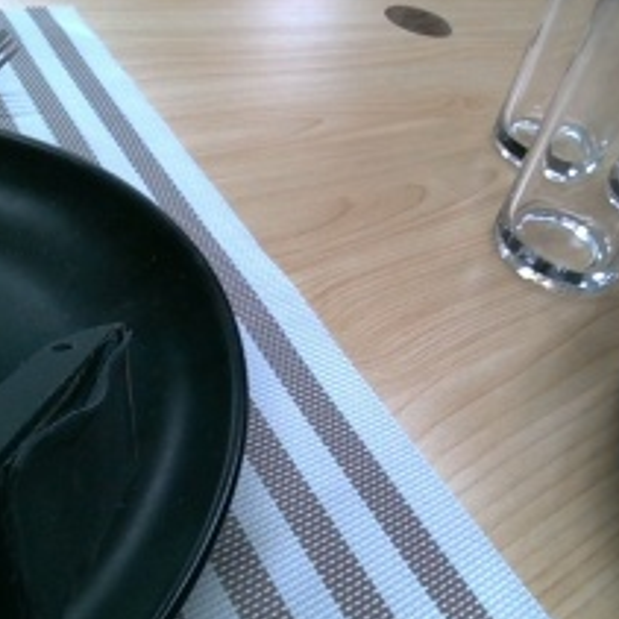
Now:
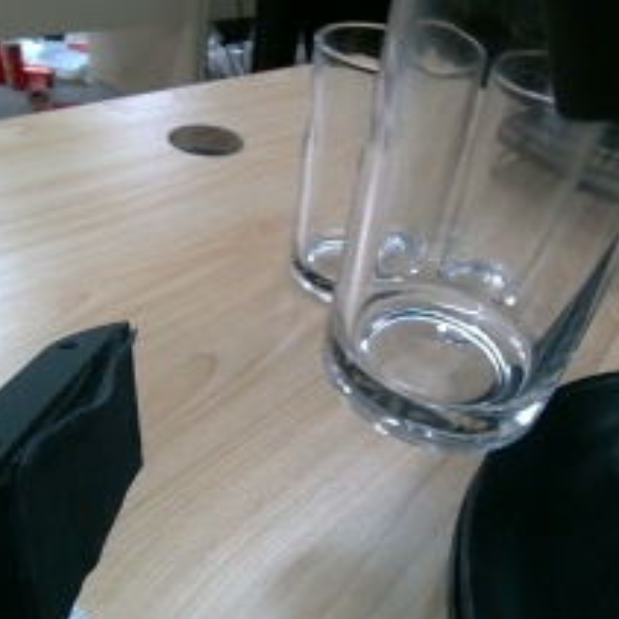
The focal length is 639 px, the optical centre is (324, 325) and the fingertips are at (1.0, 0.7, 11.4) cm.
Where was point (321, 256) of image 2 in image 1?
[522, 131]
